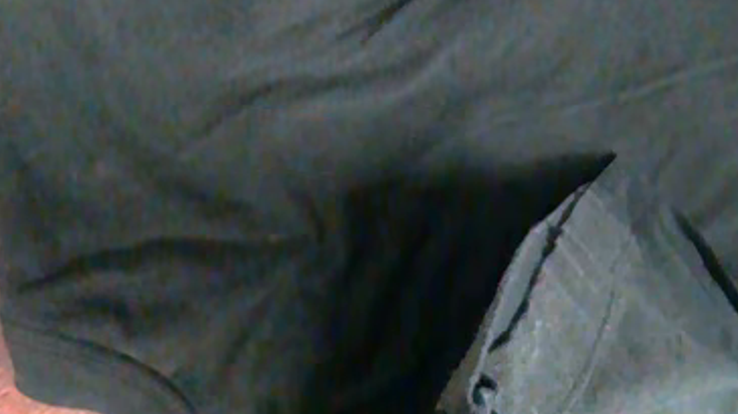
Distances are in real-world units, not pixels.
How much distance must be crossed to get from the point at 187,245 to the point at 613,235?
0.157m

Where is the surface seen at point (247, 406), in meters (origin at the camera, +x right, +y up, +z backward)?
(-0.043, -0.073, -0.247)

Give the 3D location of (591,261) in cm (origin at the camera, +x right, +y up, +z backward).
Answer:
(8.6, -2.1, -24.6)

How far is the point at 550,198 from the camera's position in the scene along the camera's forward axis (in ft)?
0.811

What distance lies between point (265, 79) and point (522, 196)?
10.2 cm

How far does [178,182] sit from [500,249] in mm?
117

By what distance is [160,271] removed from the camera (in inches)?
9.35

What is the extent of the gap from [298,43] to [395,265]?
8.6 centimetres

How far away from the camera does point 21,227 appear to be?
231 mm

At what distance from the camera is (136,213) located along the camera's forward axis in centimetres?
23.4

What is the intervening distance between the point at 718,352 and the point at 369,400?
14.2cm

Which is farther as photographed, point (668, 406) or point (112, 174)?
point (668, 406)

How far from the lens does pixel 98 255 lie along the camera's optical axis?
0.770 feet

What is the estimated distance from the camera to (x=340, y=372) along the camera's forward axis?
0.817 feet

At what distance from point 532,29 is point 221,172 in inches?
4.82

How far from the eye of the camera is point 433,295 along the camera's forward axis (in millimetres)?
248

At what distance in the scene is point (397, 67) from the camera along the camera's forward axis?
23.4 centimetres

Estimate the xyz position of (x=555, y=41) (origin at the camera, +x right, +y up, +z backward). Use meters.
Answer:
(0.070, 0.062, -0.238)

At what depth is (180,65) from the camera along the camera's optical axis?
228 mm
